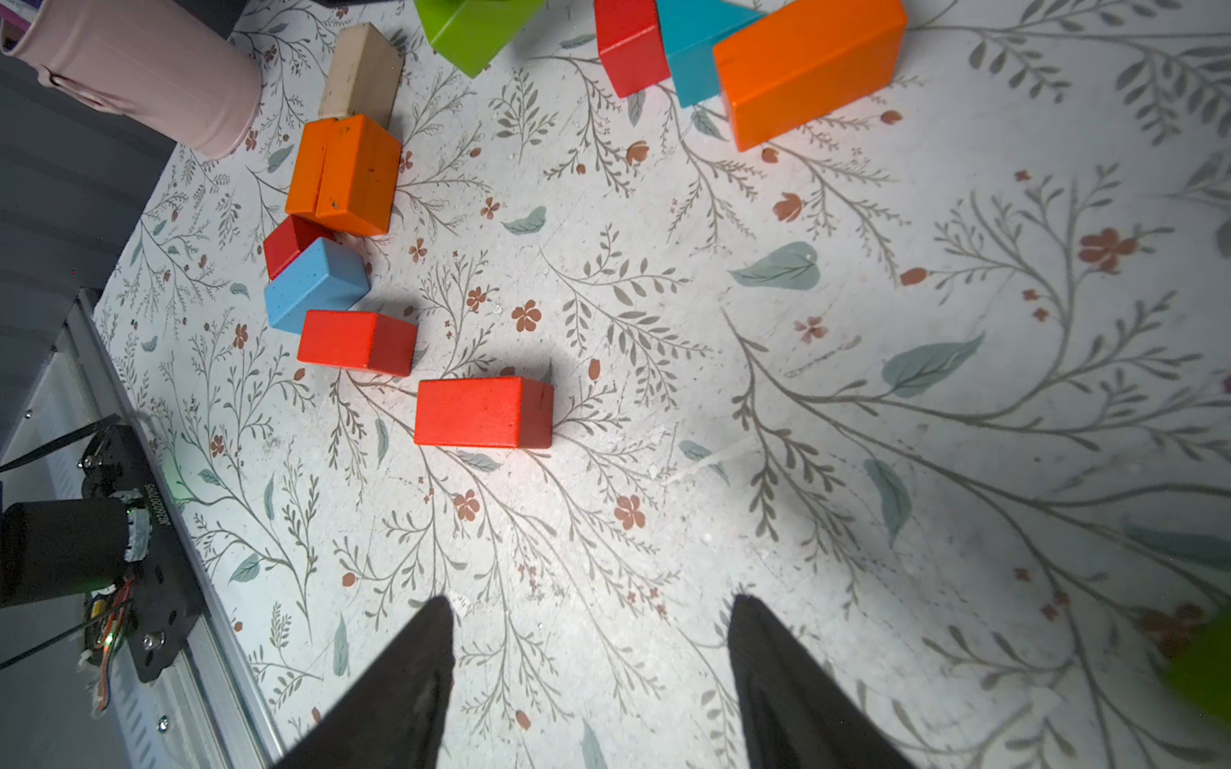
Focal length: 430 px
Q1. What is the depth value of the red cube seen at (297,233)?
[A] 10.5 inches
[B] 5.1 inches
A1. [A] 10.5 inches

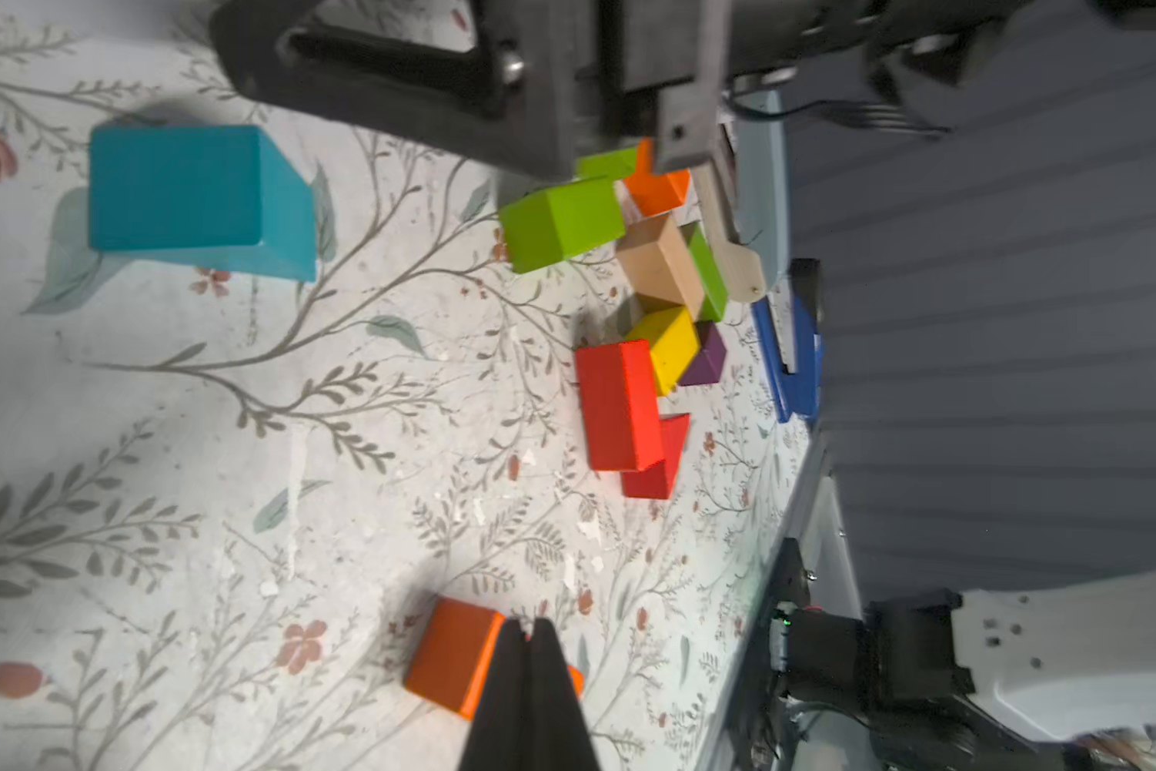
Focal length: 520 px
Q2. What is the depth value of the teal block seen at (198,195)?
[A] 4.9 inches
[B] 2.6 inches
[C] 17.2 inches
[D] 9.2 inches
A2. [A] 4.9 inches

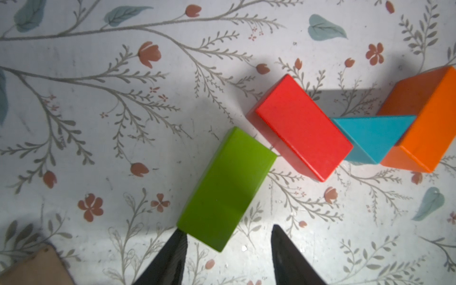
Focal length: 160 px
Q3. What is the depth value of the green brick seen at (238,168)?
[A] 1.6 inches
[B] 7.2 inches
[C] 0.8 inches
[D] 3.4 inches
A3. [D] 3.4 inches

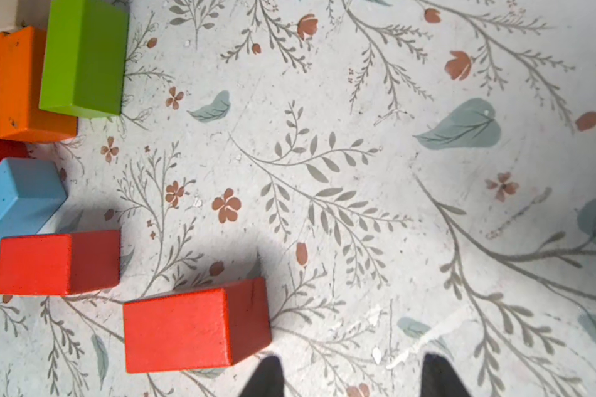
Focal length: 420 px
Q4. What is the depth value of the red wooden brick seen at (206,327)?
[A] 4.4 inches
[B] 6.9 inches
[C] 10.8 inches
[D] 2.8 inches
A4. [B] 6.9 inches

